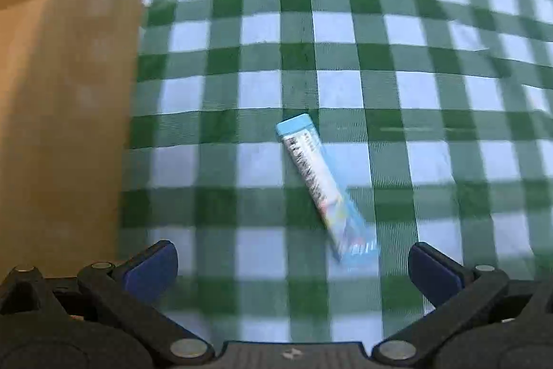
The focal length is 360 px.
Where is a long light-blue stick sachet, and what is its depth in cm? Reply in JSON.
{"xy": [353, 239], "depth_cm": 21.0}
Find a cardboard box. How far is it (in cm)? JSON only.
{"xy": [33, 5], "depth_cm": 12.6}
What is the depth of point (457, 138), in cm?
24.2
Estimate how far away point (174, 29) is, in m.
0.272
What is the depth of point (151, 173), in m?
0.233
